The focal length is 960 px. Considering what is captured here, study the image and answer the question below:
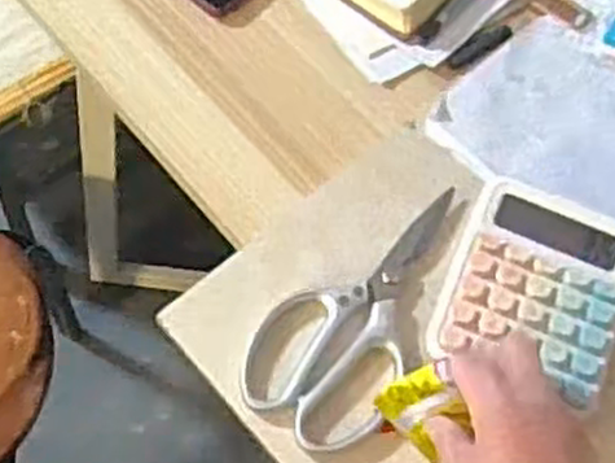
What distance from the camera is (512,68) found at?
743mm

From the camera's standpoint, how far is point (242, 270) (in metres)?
0.653

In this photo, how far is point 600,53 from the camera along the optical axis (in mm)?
753

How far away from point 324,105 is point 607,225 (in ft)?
0.702

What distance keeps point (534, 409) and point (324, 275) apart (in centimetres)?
16.5

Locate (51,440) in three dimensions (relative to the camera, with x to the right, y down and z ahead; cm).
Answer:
(-35.8, 29.0, 133.7)

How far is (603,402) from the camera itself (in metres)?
0.646

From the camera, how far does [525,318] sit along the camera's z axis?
24.88 inches

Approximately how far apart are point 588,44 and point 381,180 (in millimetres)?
206

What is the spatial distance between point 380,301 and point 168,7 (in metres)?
0.299

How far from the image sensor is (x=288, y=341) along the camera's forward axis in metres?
0.626

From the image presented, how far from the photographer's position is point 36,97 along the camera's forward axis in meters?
1.066

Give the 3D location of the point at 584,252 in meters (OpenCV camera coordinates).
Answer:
(0.181, 0.012, 0.659)

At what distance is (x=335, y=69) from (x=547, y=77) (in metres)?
0.157

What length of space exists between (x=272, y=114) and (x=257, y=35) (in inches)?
2.97

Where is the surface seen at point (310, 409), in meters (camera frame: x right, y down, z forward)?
(0.001, 0.109, 0.610)

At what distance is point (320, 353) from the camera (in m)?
0.622

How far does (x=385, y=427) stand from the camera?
0.613 metres
